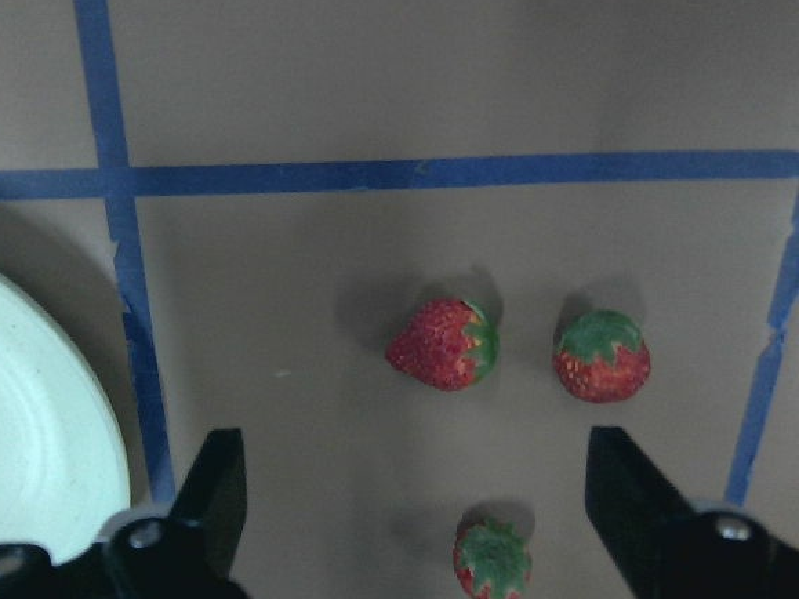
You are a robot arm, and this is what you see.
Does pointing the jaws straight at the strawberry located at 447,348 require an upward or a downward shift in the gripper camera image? up
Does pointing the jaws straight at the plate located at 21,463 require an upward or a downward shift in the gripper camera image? down
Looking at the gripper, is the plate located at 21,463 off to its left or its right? left
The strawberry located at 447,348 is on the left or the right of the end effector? right
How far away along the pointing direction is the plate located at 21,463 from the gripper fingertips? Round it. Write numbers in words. seven centimetres
